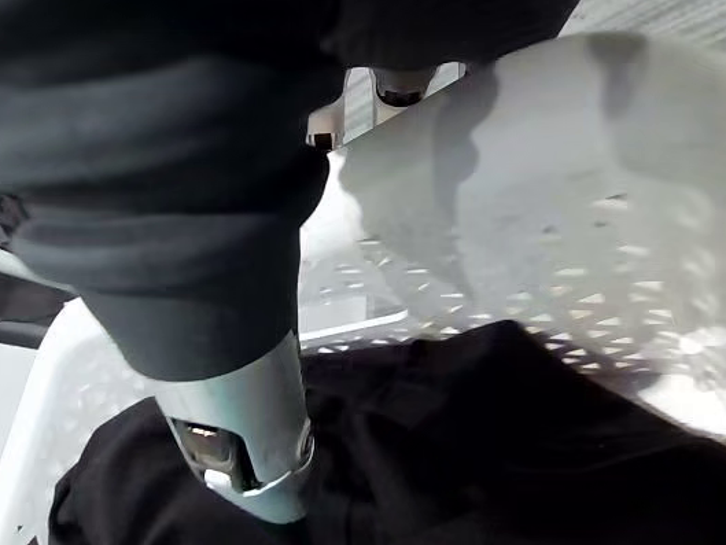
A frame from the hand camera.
For this image, determine the depth of the spot at 615,41.
a) 1.7 cm b) 3.8 cm c) 0.8 cm d) 8.3 cm
d
Of the spot at 568,352 and the spot at 564,198, is the latter farther from the camera?
a) Yes b) No
b
Which is nearer to the camera, would you say: the spot at 420,369 or the spot at 611,61?
a) the spot at 420,369 b) the spot at 611,61
b
At what distance from the camera does the spot at 487,245 appear?
a) 11.8 cm b) 5.7 cm
a
Report the depth value at the spot at 496,181.
a) 9.9 cm b) 20.7 cm
a
